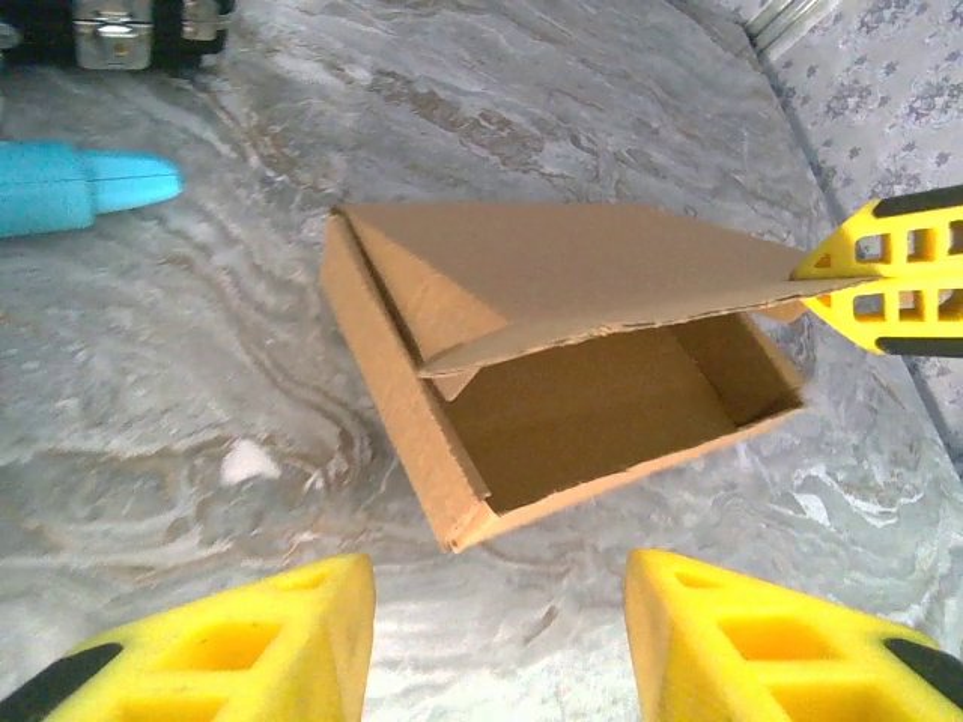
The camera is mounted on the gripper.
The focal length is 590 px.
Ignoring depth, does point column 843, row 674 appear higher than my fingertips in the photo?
No
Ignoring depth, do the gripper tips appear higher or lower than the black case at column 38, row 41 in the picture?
Lower
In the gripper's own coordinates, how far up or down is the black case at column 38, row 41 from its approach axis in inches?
Up: 3.4 inches
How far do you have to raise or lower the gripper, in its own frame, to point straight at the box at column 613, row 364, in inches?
Down: 2.6 inches
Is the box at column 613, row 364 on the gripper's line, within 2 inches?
No
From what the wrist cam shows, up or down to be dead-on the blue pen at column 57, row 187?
Up
